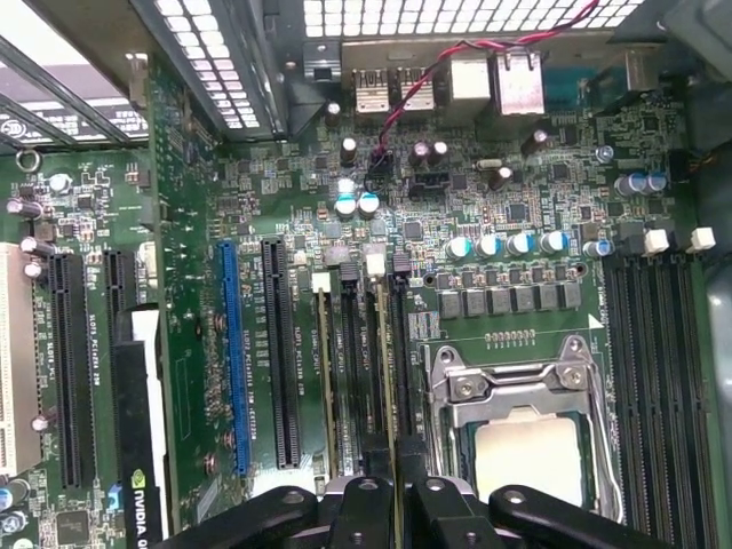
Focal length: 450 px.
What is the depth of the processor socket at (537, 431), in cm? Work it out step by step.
Real size ~ 7.4 cm
Edge pixels: (430, 439), (607, 427)
Size in the image = sqrt((607 - 430)**2 + (439 - 427)**2) = 177 px
Depth = focal length * real size / size in the image = 450 * 7.4 / 177 = 18.8 cm
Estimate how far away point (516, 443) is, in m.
0.182
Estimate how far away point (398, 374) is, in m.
0.180
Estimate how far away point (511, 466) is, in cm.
18.2
